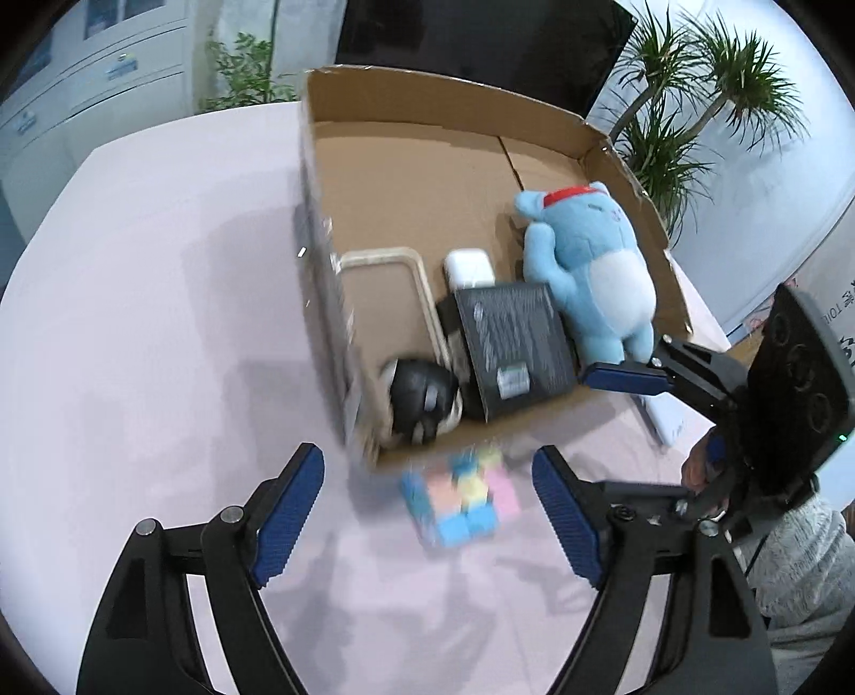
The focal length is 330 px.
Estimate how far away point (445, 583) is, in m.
0.183
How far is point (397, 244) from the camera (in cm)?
25.7
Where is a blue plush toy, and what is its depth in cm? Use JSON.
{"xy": [580, 237], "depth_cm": 25.1}
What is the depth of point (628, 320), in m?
0.253
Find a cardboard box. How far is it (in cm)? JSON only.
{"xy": [422, 162], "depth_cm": 28.7}
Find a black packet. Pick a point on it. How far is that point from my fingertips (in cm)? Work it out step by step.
Where the fingertips would meet: at (425, 437), depth ~ 13.1 cm
Black packet: at (512, 355), depth ~ 22.3 cm
Ahead = object depth - fingertip depth = 22.3 - 13.1 = 9.2 cm
Right of the fingertips ~ 6.0 cm
Down from the fingertips ~ -3.2 cm
Total distance = sqrt(ahead**2 + right**2 + down**2) = sqrt(9.2**2 + 6.0**2 + (-3.2)**2) = 11.4 cm
